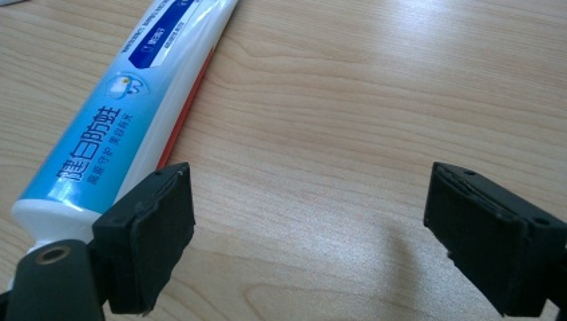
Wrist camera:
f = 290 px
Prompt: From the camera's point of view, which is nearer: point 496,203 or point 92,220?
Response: point 496,203

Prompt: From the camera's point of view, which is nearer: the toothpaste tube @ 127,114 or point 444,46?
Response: toothpaste tube @ 127,114

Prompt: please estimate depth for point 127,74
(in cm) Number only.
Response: 12.0

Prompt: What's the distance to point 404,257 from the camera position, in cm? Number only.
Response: 11.1

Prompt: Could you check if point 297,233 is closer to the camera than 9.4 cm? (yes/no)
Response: no

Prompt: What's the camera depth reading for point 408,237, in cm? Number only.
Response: 11.5

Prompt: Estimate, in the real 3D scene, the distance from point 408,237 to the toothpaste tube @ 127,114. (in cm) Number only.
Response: 11.9

